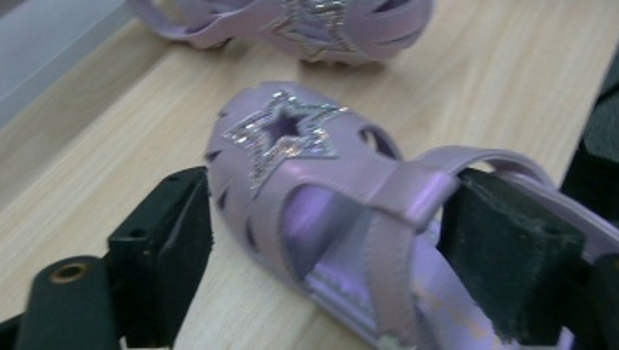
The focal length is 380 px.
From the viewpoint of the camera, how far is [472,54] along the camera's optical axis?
0.207 metres

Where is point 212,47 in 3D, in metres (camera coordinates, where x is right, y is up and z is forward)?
(-0.062, 0.081, 0.235)

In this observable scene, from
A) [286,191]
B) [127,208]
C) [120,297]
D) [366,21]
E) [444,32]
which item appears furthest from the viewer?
[444,32]

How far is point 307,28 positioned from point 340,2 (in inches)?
0.80

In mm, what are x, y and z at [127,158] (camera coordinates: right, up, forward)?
(-100, 9, 202)

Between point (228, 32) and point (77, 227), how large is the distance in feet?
0.409

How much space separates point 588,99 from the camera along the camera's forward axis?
183mm

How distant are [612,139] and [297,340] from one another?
87.5 centimetres

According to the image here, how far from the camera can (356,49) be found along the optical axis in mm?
173

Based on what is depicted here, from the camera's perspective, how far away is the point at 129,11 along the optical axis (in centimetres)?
26.1

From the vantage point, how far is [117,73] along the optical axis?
0.778ft

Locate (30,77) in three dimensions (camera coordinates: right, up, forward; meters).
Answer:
(-0.182, 0.064, 0.236)

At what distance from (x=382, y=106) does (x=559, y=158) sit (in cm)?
8.3

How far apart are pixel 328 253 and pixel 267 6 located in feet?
0.372

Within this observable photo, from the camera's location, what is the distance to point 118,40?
253 mm

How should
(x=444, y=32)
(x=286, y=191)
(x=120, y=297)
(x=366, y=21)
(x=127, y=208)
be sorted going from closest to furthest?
(x=120, y=297) < (x=286, y=191) < (x=366, y=21) < (x=127, y=208) < (x=444, y=32)

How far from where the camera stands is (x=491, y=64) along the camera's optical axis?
0.660ft

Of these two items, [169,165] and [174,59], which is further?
[174,59]

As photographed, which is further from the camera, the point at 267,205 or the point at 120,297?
the point at 267,205

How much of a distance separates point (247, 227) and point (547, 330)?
9.6 centimetres

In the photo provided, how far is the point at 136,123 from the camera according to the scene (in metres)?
0.213

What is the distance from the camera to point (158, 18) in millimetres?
226

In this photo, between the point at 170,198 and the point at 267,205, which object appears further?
the point at 267,205
